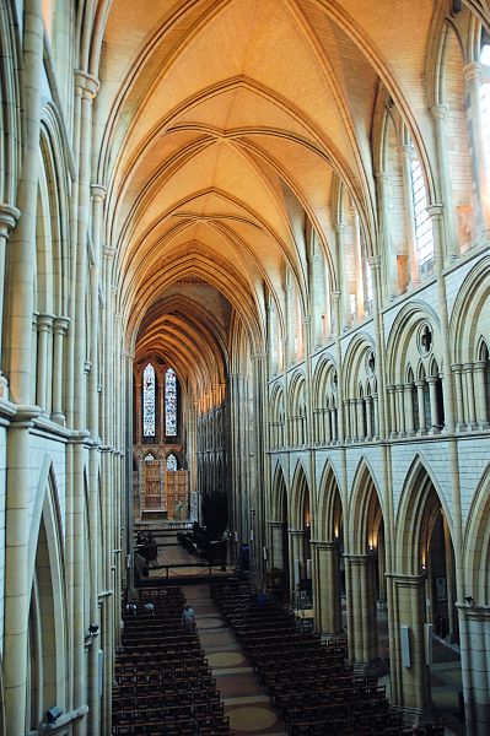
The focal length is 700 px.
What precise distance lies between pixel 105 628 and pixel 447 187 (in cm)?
1359

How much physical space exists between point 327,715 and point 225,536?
1133 inches

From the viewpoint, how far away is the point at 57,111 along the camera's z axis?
856 centimetres

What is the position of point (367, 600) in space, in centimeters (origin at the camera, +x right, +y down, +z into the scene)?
(402, 763, 2278)

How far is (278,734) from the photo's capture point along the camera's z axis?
17.3 metres

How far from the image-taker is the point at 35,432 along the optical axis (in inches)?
287

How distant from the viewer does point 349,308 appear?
81.1 ft

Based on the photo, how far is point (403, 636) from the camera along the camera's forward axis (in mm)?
18891

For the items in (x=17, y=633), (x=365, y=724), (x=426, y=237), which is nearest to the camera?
(x=17, y=633)

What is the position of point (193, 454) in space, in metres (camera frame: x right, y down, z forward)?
(-4.96, 8.32, 66.81)

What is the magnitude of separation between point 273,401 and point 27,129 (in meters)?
29.8

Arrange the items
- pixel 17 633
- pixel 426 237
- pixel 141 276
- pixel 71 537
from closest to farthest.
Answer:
1. pixel 17 633
2. pixel 71 537
3. pixel 426 237
4. pixel 141 276

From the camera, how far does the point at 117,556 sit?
24.7 metres

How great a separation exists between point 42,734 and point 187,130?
20.7 m

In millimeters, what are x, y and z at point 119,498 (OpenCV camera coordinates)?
(-5425, 5665, 30109)

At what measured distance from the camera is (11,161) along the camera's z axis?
20.5 feet

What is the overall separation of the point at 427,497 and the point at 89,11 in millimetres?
14307

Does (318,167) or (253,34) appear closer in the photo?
(253,34)

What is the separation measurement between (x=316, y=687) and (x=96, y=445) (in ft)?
35.7

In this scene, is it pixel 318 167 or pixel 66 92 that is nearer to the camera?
pixel 66 92

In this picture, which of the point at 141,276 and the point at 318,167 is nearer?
the point at 318,167

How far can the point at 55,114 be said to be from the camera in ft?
28.1

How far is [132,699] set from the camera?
1802 centimetres
